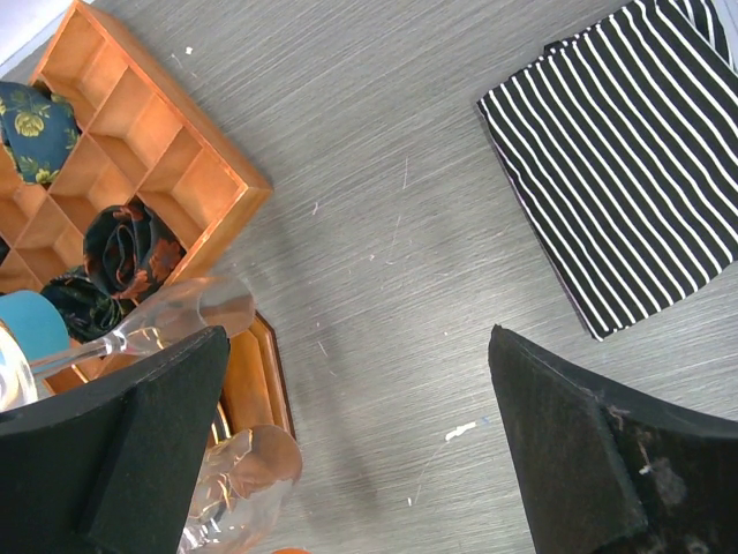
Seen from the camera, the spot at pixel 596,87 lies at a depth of 13.4 in.
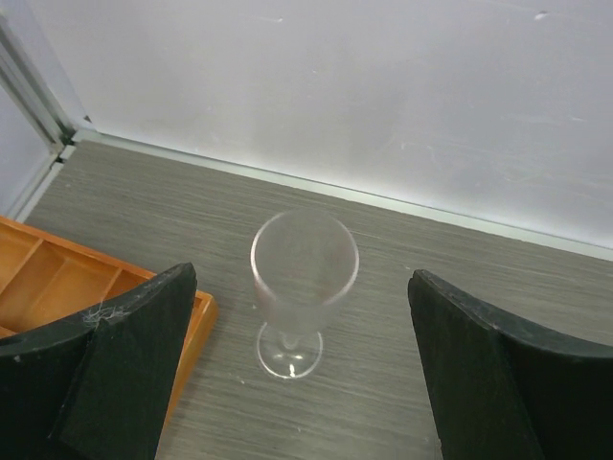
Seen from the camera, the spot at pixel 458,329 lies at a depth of 4.0 in.
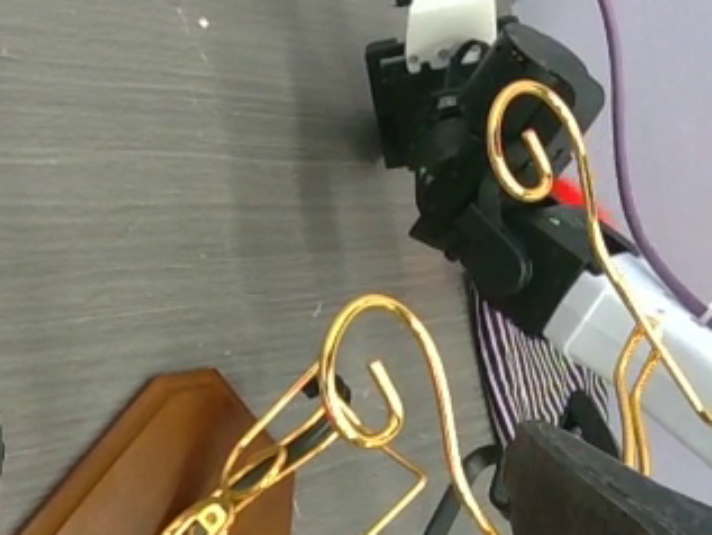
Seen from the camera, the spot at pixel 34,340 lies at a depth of 18.2 in.
